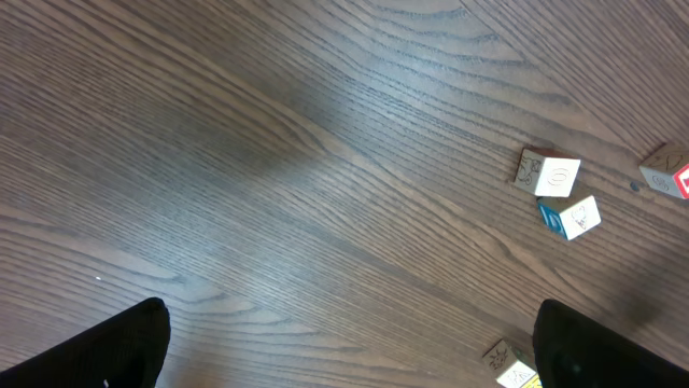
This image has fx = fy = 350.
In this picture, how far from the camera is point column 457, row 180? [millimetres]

287

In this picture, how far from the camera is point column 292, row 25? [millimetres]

229

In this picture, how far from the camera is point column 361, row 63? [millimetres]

244

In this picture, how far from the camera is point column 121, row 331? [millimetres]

75

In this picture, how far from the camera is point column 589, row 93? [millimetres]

276

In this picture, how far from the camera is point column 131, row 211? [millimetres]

259

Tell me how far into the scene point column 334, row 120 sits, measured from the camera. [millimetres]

256

